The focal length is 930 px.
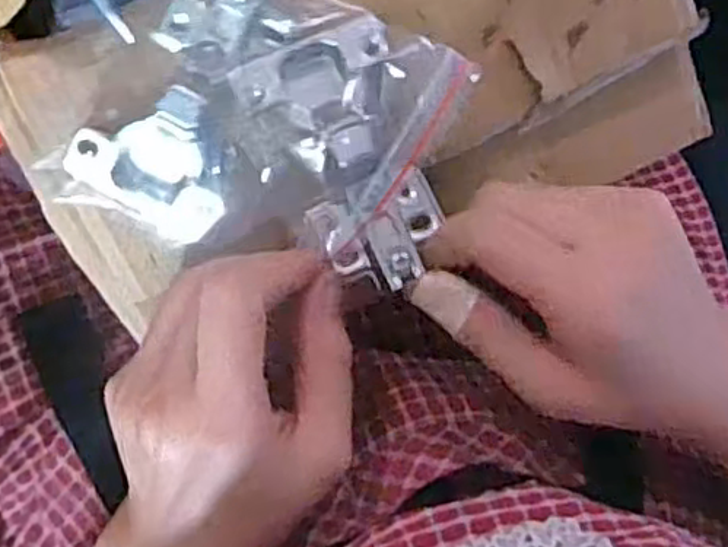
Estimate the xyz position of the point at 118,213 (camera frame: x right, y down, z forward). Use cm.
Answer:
(-9.6, -2.4, 36.5)

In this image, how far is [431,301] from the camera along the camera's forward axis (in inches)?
13.51

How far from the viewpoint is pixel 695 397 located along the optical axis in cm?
33.7

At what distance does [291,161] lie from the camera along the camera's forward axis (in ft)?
1.136

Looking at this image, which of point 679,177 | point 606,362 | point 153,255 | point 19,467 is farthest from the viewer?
point 679,177

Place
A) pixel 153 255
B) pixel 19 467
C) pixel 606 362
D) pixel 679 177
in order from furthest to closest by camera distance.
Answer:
pixel 679 177, pixel 19 467, pixel 153 255, pixel 606 362

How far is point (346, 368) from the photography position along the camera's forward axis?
13.37 inches

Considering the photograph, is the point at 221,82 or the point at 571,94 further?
the point at 571,94

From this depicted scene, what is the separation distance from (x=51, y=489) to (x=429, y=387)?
0.195m

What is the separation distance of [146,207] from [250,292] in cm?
7.5

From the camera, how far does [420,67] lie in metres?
0.334

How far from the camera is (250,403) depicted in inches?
12.16

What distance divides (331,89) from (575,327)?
0.127m

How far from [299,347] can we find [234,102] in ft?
0.306

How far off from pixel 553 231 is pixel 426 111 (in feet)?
0.210

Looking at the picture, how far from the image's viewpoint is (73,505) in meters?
0.451

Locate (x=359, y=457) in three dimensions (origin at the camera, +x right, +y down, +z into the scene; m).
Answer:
(-0.002, 0.075, 0.380)

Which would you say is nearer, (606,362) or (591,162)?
(606,362)

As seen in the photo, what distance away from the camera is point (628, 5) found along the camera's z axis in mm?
371

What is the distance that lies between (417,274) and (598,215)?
69 mm

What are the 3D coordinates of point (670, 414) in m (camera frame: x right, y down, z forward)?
(0.112, 0.051, 0.338)

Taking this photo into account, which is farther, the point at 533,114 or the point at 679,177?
the point at 679,177

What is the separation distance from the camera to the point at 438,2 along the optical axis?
0.356m
